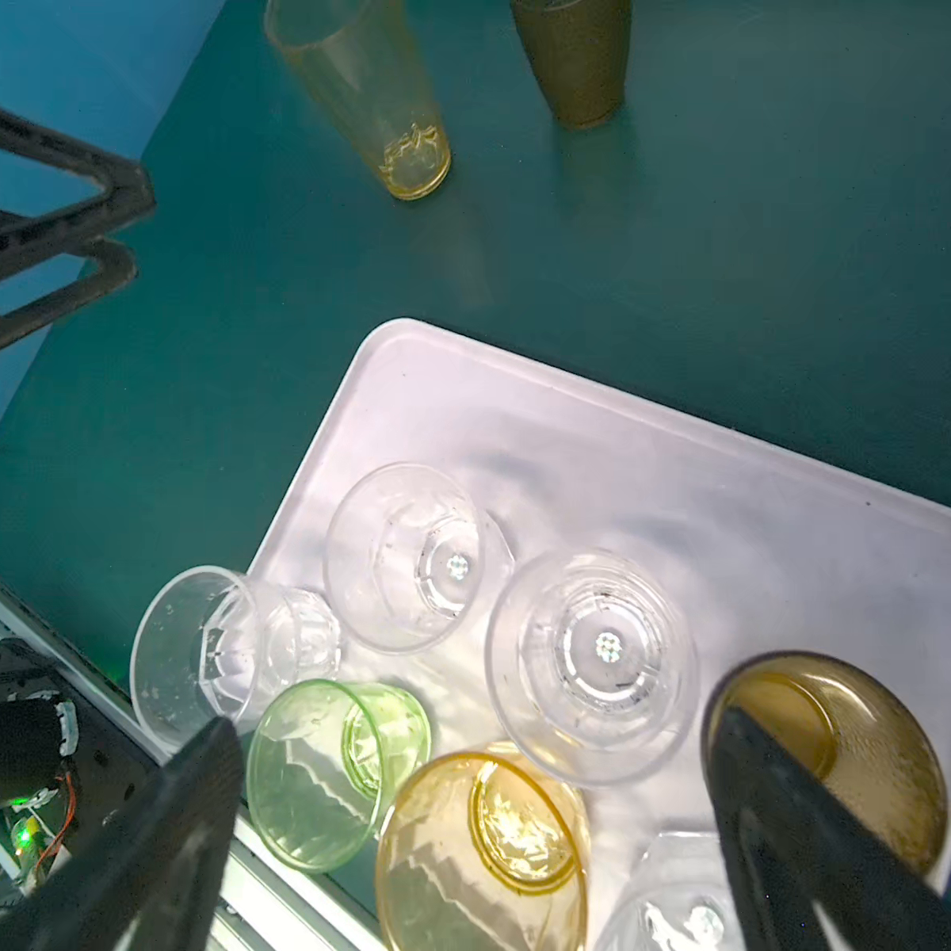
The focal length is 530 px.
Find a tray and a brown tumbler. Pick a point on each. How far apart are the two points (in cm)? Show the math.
Tray: at (794, 556), depth ≈ 27.4 cm
Brown tumbler: at (572, 34), depth ≈ 32.4 cm
Difference in the image plane ≈ 30.5 cm
Depth difference = 32.4 - 27.4 = 5.0 cm
Total distance = √(difference in the image plane² + depth difference²) = √(30.5² + 5.0²) = 30.9 cm
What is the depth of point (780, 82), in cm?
35.4
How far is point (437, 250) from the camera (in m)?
0.412
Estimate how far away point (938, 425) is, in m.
0.271
